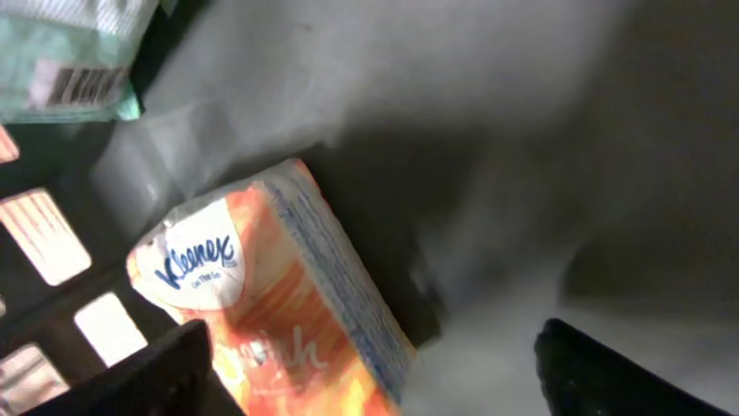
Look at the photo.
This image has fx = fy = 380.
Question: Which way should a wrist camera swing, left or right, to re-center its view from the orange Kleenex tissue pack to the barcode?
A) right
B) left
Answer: B) left

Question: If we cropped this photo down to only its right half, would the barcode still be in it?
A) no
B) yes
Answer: A) no

